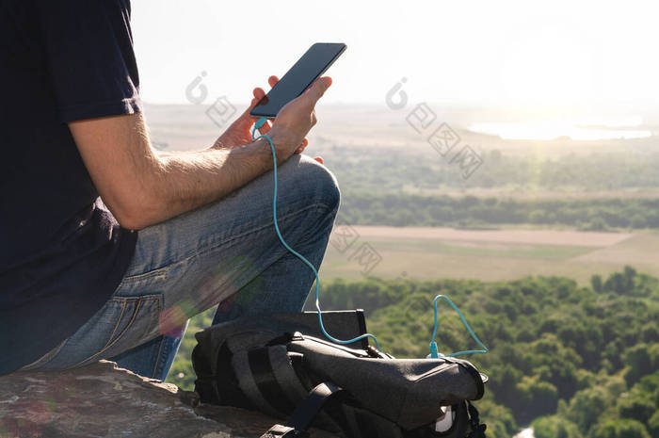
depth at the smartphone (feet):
4.9
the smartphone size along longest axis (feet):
0.6
